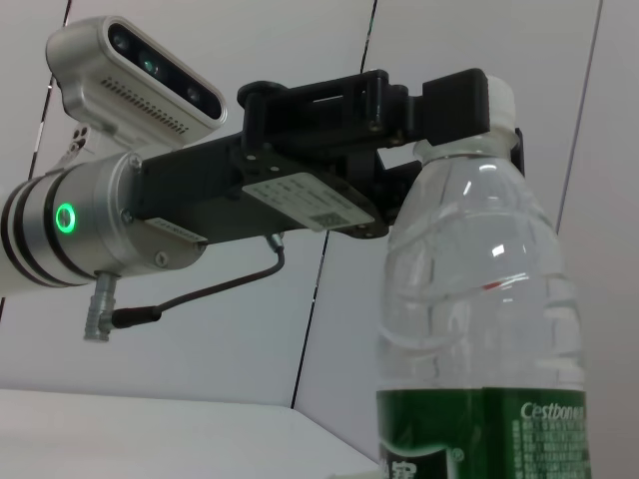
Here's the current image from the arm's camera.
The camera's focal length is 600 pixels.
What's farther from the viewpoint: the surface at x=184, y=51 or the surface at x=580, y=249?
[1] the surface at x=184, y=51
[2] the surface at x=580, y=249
[1] the surface at x=184, y=51
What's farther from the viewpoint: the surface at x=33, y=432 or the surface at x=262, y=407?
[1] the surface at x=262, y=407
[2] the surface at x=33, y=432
[1] the surface at x=262, y=407
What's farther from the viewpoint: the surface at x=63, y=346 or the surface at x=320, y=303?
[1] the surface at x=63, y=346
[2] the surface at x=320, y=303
[2] the surface at x=320, y=303
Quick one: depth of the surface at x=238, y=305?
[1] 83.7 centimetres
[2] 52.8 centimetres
[1] 83.7 centimetres
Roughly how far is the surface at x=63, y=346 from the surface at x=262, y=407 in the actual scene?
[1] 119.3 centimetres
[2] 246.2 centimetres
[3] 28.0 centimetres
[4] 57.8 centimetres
[3] 28.0 centimetres
